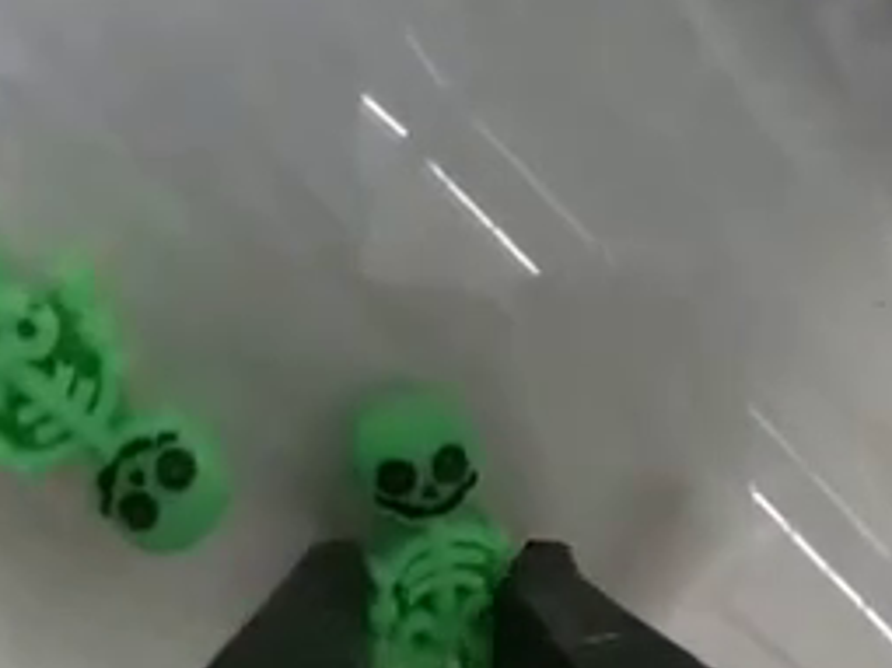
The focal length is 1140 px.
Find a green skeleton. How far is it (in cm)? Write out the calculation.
Position in the image: (428, 536)
Opposite edges: (371, 579), (507, 567)
Size in the image = sqrt((507 - 371)^2 + (579 - 567)^2) = 137 px
Actual size ≈ 1.2 cm
Distance from the camera = focal length * actual size / size in the image = 1140 * 1.2 / 137 = 10.0 cm
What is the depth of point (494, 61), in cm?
10.3
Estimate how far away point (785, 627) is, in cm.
11.9
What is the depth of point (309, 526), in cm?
10.9
